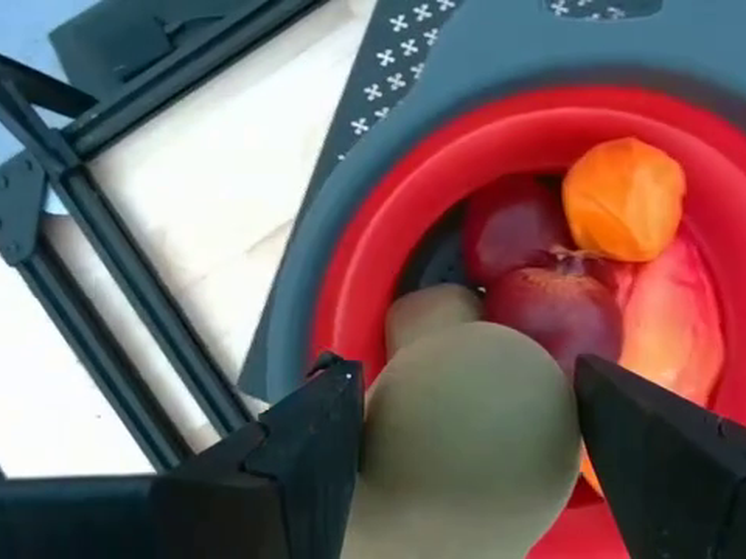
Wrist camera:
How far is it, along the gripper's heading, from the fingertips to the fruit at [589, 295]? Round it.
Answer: 5cm
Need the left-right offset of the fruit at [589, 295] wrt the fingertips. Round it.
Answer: right by 4cm
